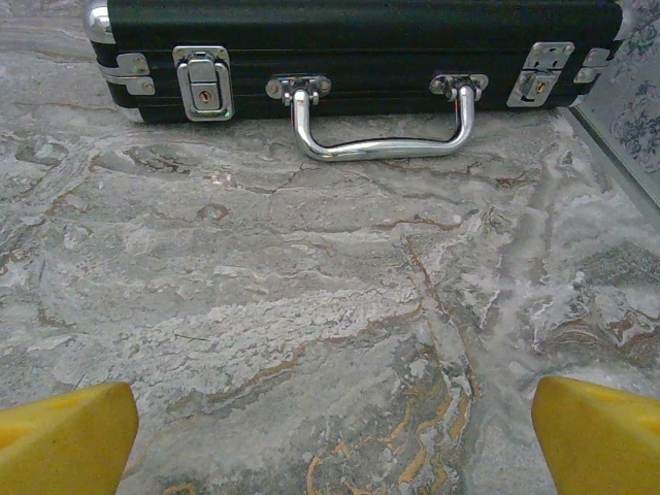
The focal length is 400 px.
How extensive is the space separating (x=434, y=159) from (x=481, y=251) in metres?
0.07

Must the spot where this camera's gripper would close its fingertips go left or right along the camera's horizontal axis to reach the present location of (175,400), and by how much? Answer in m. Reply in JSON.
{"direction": "left", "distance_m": 0.057}

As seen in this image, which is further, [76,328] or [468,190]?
[468,190]

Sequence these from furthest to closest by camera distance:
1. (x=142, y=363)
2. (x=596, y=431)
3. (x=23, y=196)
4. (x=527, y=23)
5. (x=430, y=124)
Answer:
(x=430, y=124) > (x=527, y=23) > (x=23, y=196) > (x=142, y=363) > (x=596, y=431)

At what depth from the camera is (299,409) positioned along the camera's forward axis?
0.14m

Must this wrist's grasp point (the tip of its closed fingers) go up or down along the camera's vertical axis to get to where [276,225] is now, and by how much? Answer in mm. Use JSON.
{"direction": "up", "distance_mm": 46}

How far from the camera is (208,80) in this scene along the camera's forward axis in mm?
205

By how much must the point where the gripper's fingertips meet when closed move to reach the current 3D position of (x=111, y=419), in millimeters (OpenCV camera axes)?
(-48, 1, -8)

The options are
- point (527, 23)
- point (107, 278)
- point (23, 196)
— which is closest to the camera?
point (107, 278)

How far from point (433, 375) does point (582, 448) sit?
81 mm

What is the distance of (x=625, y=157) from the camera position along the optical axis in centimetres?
27.1

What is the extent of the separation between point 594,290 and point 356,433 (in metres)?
0.13

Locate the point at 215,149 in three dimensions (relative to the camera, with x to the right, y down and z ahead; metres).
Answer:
(-0.066, -0.056, 0.227)

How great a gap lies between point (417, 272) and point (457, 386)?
0.174 feet

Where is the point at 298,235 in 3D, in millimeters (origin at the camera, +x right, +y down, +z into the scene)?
(-16, -6, 194)

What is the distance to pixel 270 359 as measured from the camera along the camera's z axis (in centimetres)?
15.6

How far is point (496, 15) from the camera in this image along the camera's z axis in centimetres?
21.5

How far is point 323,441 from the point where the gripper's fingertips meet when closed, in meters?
0.06

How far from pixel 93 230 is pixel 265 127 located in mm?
111

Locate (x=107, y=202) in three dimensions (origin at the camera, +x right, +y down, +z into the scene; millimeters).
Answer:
(-110, -22, 197)

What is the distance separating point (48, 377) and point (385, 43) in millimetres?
213

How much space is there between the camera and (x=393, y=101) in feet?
0.79

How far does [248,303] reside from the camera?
0.556 feet

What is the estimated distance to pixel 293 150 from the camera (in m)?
0.23

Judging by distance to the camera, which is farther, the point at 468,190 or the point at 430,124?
the point at 430,124

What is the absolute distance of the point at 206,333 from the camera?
6.30 inches

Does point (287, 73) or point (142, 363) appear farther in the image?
point (287, 73)
